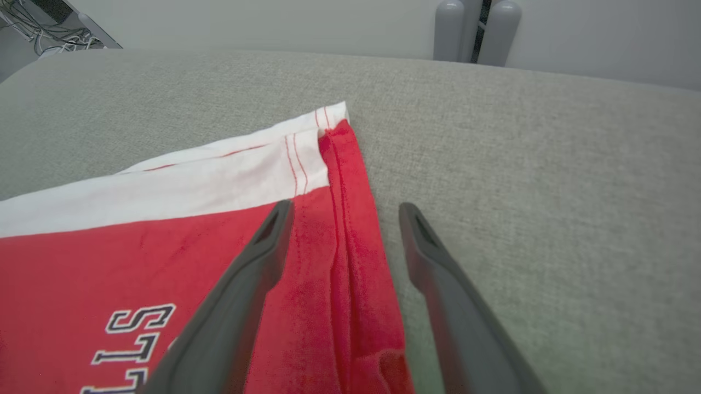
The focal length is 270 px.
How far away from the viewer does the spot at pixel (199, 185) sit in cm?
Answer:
13.9 cm
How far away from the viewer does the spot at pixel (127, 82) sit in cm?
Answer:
24.2 cm
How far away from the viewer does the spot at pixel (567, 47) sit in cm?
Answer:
36.4 cm
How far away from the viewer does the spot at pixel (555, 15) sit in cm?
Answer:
33.6 cm
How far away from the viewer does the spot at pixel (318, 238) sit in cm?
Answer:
11.4 cm
